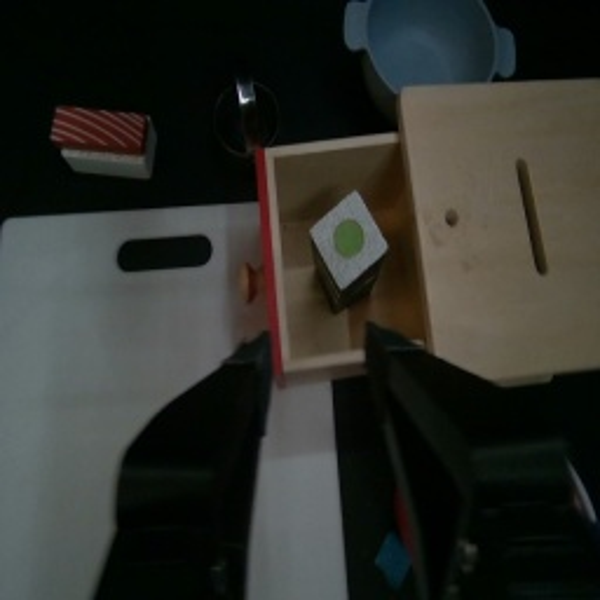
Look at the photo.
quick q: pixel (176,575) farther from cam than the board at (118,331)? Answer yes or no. No
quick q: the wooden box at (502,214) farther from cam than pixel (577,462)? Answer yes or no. No
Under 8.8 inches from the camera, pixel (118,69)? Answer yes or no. No
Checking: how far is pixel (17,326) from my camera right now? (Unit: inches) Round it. ~12 inches
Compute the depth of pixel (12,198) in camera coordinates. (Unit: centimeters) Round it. ~33 centimeters
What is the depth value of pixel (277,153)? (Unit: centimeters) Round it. ~26 centimeters
